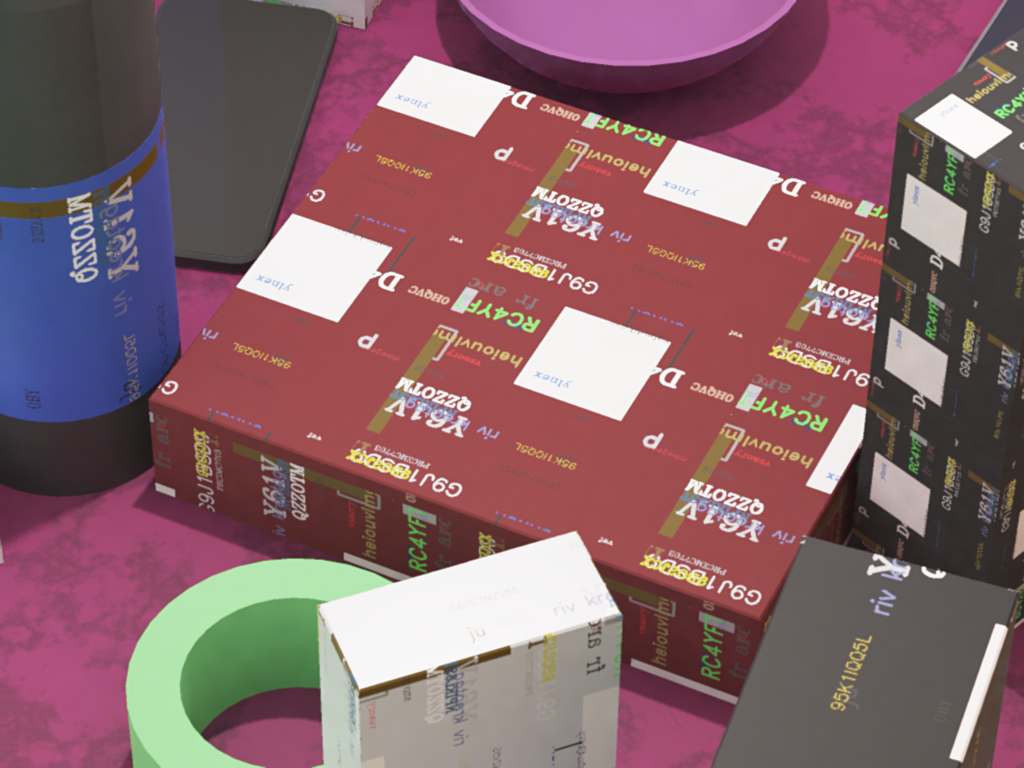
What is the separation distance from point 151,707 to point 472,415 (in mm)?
173

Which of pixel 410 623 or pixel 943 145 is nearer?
pixel 410 623

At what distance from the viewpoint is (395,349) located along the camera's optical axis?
1.370 meters

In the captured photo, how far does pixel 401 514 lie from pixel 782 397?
0.146m

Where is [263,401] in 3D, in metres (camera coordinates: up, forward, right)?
(-0.006, 1.350, -0.090)

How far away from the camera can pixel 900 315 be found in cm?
125.8

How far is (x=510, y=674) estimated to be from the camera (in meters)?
1.122

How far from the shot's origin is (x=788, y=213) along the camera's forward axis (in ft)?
4.671

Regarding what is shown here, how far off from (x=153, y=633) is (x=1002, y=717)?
300 millimetres

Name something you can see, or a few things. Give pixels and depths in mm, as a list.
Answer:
- box (545,364): 1365 mm

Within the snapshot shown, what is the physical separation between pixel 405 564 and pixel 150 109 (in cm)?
19.2

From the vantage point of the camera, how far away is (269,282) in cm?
139.4

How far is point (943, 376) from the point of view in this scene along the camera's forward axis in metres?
1.258

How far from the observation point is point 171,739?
1.242 meters

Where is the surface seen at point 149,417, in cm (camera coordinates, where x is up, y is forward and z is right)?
(-1.2, 137.7, -13.4)

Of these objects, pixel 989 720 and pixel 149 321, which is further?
pixel 149 321

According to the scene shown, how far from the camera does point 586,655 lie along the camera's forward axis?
1.130 metres
